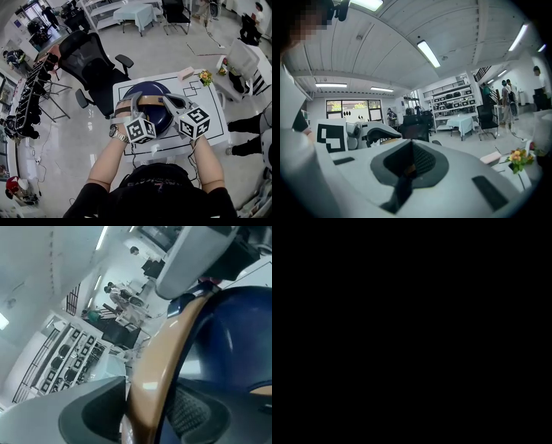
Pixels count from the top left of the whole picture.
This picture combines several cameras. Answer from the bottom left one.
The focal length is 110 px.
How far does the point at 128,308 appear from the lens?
3.323 m

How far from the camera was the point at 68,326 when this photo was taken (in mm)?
2951

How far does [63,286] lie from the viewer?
317.9 centimetres

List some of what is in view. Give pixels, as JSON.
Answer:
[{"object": "tan band", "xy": [153, 383]}, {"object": "domed lid", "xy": [260, 337]}]

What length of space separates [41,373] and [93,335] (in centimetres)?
163.8

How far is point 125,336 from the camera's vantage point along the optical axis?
99.74 inches

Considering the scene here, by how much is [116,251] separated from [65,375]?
4.844 metres

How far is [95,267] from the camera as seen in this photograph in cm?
401.8

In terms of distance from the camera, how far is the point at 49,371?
2284 mm

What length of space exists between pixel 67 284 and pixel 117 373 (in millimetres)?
3240

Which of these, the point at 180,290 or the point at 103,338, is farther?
the point at 103,338

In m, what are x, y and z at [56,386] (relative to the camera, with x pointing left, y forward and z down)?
(1.839, 2.317, 1.211)

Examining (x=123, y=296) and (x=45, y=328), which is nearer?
(x=123, y=296)

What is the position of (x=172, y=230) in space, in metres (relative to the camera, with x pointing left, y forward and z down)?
(-1.884, 4.526, -5.580)

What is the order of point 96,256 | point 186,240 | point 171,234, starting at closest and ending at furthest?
point 186,240 < point 96,256 < point 171,234

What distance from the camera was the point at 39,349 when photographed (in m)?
6.323

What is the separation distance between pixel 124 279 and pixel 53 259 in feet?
11.788

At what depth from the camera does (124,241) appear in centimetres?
391.7
